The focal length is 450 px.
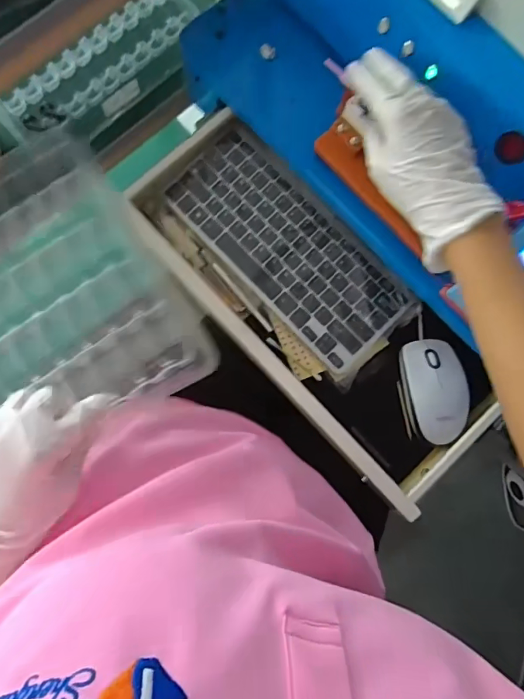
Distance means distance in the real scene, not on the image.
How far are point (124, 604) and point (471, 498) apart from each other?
0.691 m

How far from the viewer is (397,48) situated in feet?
1.315

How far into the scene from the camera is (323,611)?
206 mm

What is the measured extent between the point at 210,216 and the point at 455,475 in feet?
1.897

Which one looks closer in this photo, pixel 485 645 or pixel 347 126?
pixel 347 126

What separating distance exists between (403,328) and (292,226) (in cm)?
16.3

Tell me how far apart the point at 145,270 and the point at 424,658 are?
31.3 centimetres

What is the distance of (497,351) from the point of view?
1.041 feet

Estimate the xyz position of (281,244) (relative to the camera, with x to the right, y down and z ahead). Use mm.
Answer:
(21, -114, 491)

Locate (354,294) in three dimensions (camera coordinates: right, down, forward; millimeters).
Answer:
(99, -58, 482)

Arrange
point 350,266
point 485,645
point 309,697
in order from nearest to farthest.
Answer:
point 309,697, point 350,266, point 485,645

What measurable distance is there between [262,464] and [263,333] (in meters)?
0.150

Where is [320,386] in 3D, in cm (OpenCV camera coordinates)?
(6.2, 3.9, 48.4)

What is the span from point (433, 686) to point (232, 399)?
33.9cm

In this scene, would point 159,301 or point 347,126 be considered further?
point 347,126

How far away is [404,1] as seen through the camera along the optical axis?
39.0cm

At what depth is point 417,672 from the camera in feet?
0.660

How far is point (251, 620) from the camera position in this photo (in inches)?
7.23

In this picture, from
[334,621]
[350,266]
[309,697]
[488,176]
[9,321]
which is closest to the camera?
[309,697]

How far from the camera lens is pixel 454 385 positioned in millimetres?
451

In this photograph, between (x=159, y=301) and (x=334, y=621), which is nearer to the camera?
(x=334, y=621)

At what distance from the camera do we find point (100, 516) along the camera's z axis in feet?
0.931

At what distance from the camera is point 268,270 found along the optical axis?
0.489 m
